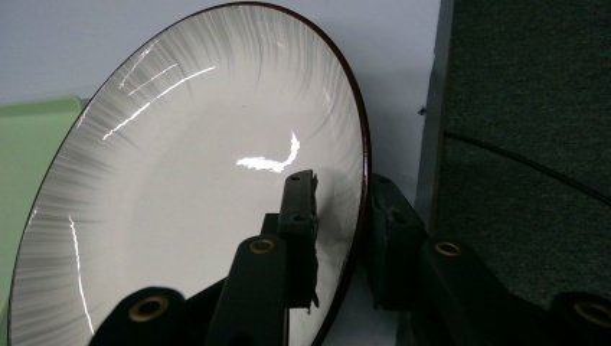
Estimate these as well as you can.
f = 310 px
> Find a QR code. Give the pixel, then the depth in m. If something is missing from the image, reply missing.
missing
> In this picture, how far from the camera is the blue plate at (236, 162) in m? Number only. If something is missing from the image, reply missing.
missing
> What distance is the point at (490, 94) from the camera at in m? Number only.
0.701
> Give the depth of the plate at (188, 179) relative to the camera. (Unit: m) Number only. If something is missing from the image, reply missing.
0.160
